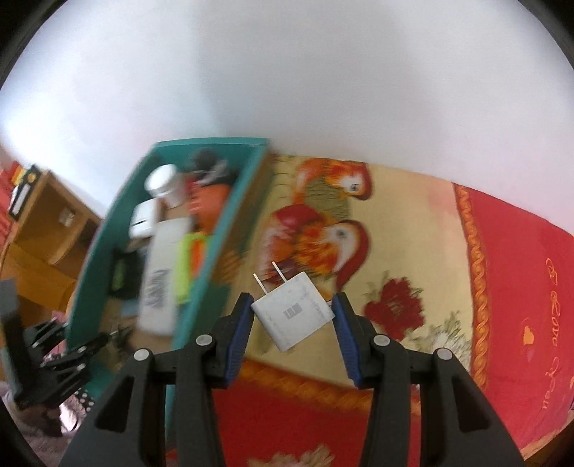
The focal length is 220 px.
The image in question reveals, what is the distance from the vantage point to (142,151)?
0.341m

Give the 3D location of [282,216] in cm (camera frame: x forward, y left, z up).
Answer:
(25.5, 0.9, 2.8)

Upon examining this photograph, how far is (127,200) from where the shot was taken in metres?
0.278

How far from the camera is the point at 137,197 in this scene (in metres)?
0.293

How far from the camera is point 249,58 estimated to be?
17.6cm

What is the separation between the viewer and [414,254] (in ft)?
0.680

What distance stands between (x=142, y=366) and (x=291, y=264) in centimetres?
17.9

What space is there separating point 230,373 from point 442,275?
219mm

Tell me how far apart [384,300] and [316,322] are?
0.117m

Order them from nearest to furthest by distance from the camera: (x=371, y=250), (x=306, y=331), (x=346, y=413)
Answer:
(x=306, y=331), (x=346, y=413), (x=371, y=250)

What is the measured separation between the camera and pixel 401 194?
243mm

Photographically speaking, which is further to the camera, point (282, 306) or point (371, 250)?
point (371, 250)

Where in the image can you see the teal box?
[230,223]

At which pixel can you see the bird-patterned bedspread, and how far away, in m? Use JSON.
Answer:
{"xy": [323, 230], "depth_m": 0.238}

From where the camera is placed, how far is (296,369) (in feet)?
0.588

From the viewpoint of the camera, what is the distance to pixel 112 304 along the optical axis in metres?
0.233

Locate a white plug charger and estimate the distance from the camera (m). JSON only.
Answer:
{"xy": [292, 316], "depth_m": 0.106}

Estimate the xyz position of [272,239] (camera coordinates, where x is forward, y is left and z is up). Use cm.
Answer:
(24.4, 2.0, 0.3)

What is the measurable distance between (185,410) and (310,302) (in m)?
0.078
